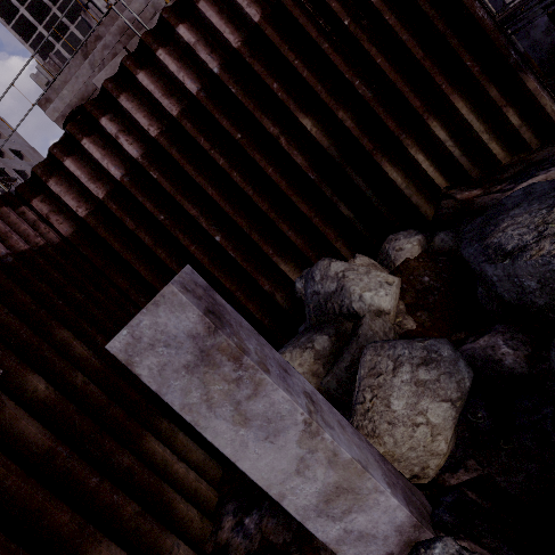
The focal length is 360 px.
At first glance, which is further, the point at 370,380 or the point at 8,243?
the point at 8,243

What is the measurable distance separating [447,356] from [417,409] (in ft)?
1.72

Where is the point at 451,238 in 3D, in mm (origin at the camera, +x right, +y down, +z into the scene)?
(2511, -556, 5602)

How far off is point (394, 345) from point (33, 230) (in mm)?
5988

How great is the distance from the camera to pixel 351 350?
4408 millimetres

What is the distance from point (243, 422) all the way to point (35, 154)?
6224cm

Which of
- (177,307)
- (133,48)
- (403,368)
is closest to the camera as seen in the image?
(177,307)

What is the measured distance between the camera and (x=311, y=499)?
99.6 inches

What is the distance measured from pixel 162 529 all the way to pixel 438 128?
713cm

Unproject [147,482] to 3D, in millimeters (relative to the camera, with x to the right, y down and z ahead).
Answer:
(-1534, 2416, 4125)

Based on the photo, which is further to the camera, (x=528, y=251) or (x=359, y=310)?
(x=359, y=310)

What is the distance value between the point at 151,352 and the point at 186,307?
38 centimetres

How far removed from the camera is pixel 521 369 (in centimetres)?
383

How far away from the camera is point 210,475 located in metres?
5.22

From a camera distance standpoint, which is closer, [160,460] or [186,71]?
[160,460]

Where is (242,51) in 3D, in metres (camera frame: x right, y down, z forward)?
(-0.61, -3.74, 6.07)

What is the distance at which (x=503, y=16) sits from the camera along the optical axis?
7592 millimetres

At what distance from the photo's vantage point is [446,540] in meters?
2.45

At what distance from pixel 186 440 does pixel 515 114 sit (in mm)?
7511

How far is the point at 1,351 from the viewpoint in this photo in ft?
12.2

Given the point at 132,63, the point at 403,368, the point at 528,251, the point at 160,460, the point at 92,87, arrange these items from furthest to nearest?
the point at 92,87 > the point at 132,63 > the point at 160,460 > the point at 528,251 > the point at 403,368

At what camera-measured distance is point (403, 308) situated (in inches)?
201

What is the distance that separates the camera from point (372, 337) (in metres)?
4.51
